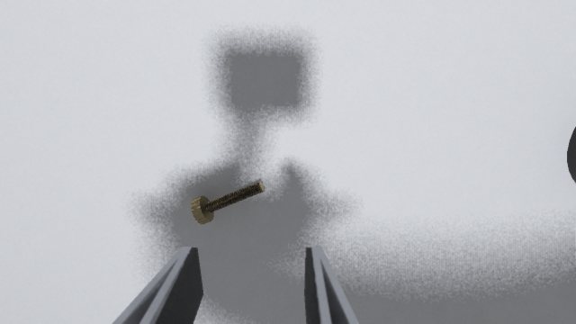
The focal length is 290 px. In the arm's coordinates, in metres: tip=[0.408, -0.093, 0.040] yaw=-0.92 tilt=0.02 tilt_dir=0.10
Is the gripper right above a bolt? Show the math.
Bolt: pixel (207, 207)
Spot straight below the gripper: (271, 147)
Gap right in the image ≈ -0.044 m
Gap up in the image ≈ -0.039 m
Image right, in the arm's axes = (cos(yaw), sin(yaw)) = (cos(-0.92), sin(-0.92)) = (0.606, -0.796)
Image up, in the arm's axes = (-sin(yaw), cos(yaw)) = (0.796, 0.606)
Move = gap right * image right + gap up * image up = -0.044 * (0.606, -0.796) + (-0.039) * (0.796, 0.606) = (-0.058, 0.011) m
Goal = tip + move = (0.408, -0.093) + (-0.058, 0.011) = (0.350, -0.082) m
Distance to move = sqrt((-0.058)^2 + 0.011^2) = 0.059 m
Lined up (within 0.02 m)? 0.059 >= 0.02, so no
